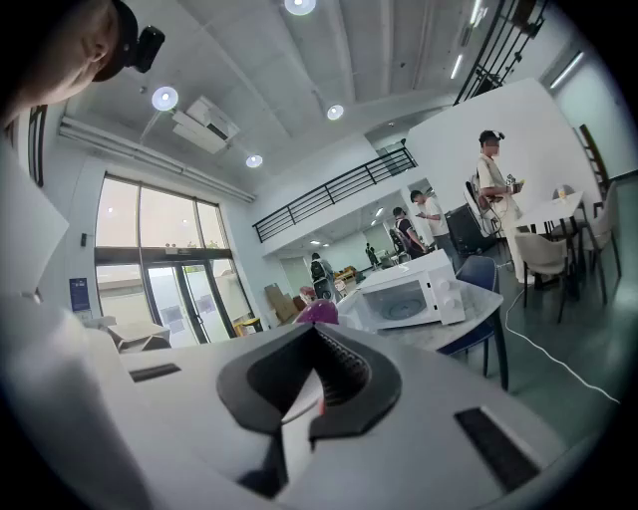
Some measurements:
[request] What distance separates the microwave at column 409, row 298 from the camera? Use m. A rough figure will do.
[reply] About 0.7 m from the camera.
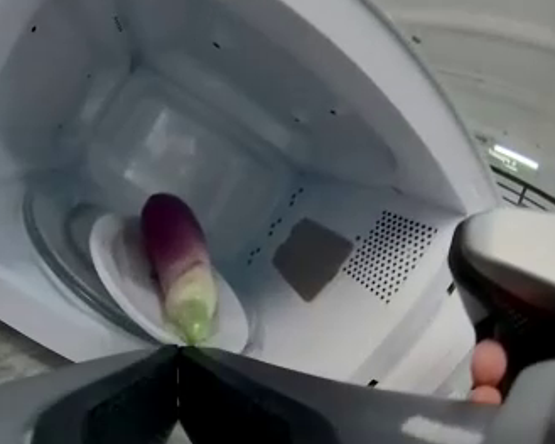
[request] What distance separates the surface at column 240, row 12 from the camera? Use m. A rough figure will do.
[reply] About 0.1 m from the camera.
